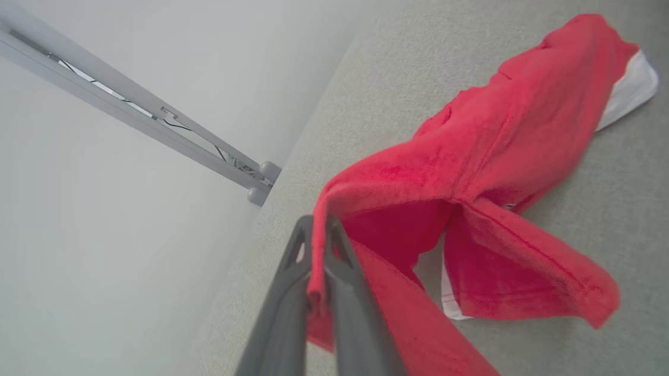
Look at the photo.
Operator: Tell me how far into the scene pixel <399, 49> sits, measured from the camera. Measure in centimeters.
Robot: 47.0
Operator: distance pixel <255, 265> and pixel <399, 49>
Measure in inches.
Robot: 15.7
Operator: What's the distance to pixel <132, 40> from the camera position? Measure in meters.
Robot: 0.513
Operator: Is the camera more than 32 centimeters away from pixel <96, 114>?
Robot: yes
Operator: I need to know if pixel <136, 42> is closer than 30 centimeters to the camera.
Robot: no
